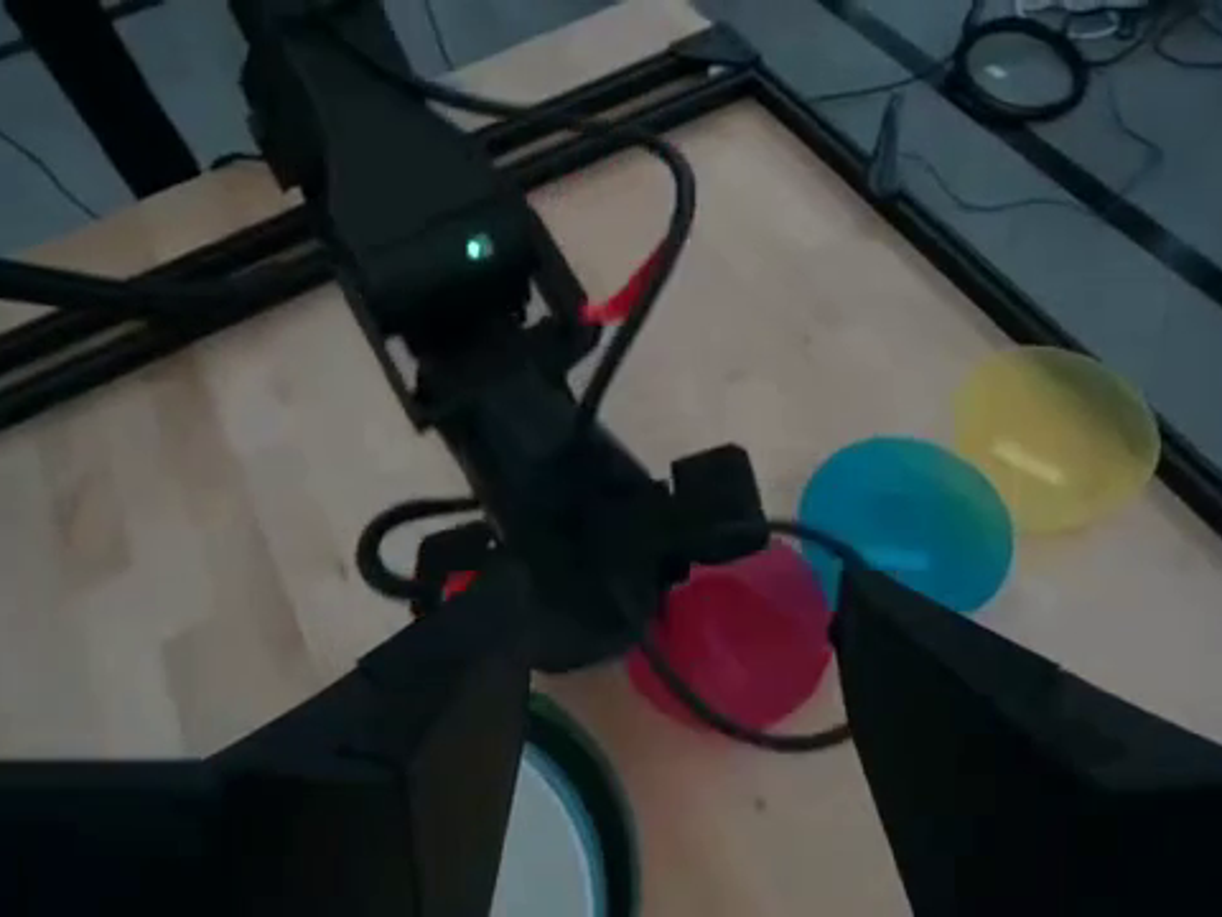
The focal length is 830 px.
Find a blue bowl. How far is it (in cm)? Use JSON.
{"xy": [897, 495], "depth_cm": 50.3}
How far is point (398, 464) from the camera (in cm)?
56.8
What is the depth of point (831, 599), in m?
0.476
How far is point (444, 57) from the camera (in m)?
2.022
